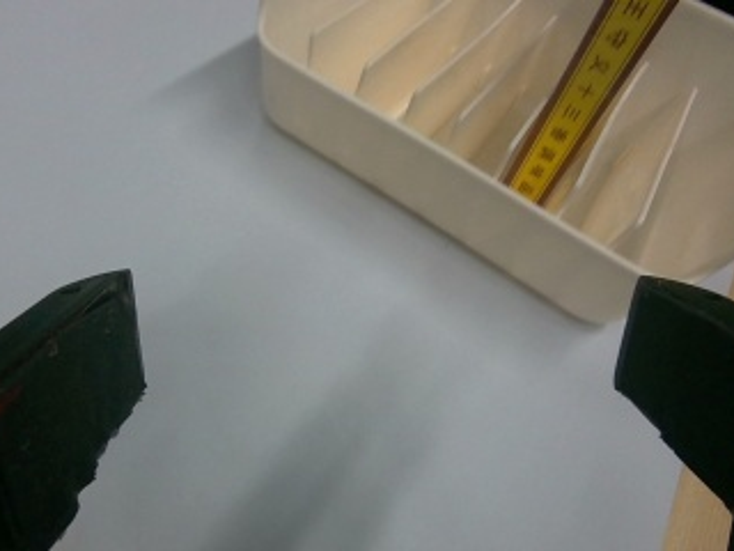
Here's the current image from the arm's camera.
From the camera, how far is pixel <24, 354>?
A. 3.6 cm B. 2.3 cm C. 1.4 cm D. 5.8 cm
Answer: D
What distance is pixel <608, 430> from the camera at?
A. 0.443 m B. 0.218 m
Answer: B
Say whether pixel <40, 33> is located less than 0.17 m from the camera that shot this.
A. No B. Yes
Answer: A
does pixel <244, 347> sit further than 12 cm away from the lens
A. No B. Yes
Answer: B
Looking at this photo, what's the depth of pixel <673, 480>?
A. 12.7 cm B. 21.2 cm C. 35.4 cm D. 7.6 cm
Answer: B
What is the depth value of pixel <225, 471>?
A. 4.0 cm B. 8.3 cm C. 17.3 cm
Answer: C
